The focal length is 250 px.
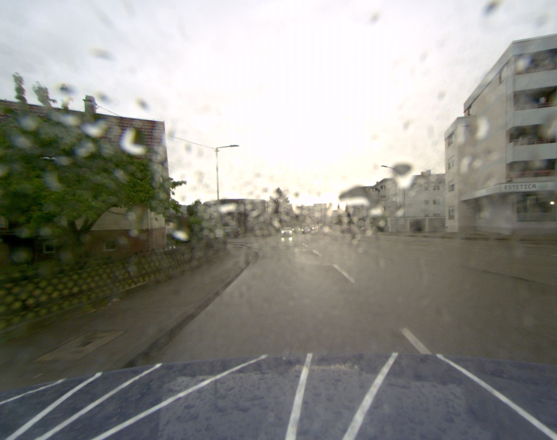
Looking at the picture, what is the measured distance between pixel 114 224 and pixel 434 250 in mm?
17099

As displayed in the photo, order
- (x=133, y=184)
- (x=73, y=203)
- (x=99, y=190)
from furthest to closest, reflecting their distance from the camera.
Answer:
(x=133, y=184)
(x=99, y=190)
(x=73, y=203)

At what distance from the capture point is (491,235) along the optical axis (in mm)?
19215

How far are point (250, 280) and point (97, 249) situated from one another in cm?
1082

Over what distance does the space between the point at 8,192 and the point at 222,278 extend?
596 cm

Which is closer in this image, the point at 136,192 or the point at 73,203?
the point at 73,203

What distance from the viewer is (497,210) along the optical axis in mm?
20316

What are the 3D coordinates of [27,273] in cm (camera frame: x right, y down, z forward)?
(-906, 201, 1053)

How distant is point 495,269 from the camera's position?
23.0 feet

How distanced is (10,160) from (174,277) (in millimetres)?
6338

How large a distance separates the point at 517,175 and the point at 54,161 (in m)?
28.0

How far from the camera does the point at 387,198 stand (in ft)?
203

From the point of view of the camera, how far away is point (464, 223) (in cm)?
2495

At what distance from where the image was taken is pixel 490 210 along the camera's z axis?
2164cm

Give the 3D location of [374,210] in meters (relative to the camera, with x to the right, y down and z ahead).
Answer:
(25.13, -2.44, 62.15)

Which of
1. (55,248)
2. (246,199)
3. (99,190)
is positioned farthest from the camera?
(246,199)

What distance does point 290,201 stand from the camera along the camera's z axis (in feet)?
248

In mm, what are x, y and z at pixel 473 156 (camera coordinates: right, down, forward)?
(20956, -6800, 24633)

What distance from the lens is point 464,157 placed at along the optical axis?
24.9 meters

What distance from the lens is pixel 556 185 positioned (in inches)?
615

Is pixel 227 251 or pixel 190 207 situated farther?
pixel 190 207

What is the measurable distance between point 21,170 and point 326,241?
1847 cm

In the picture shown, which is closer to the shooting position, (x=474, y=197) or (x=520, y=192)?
(x=520, y=192)
